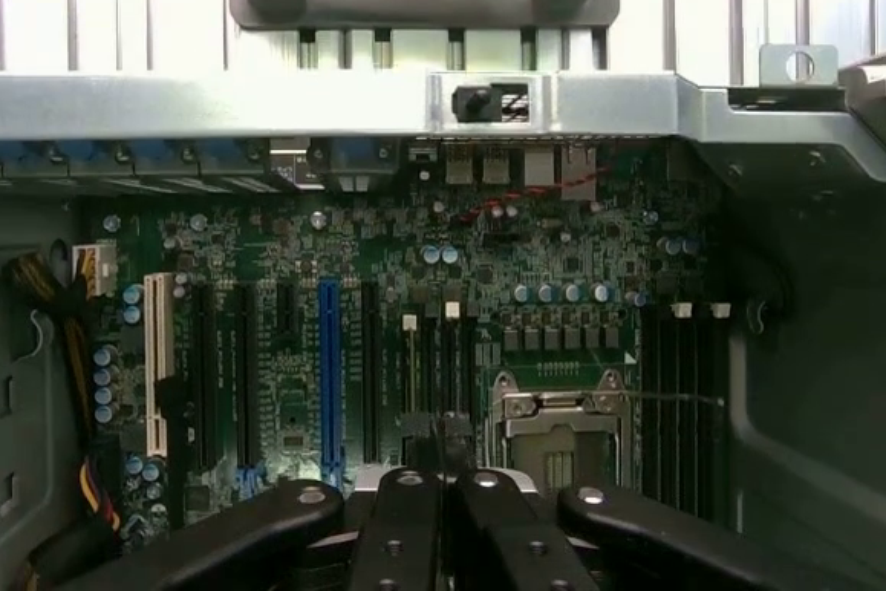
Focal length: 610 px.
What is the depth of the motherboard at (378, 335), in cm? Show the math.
Real size ≈ 31.0 cm
Opposite edges: (94, 370), (708, 295)
Size in pixels = √((708 - 94)² + (370 - 295)²) = 619 px
Depth = focal length × real size / size in pixels = 610 × 31.0 / 619 = 30.5 cm
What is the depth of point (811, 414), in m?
0.264
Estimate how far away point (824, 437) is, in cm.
25.6
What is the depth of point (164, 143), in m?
0.175
